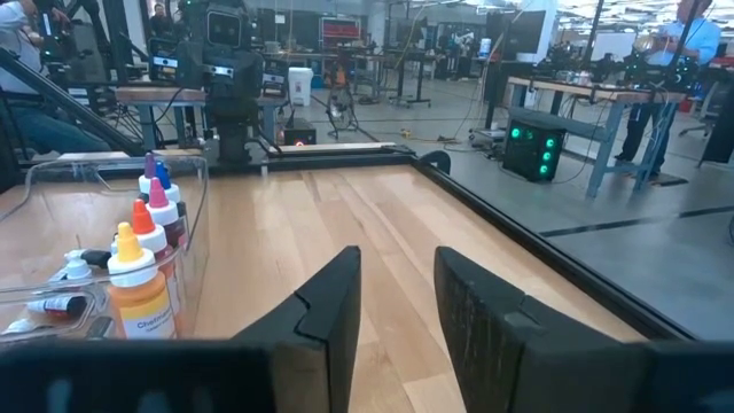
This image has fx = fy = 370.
claw alignment to the small bottle seen at (139, 291) = left 160 millimeters, then down 82 millimeters
forward gripper travel left to the small bottle seen at (139, 291) = 110 millimeters
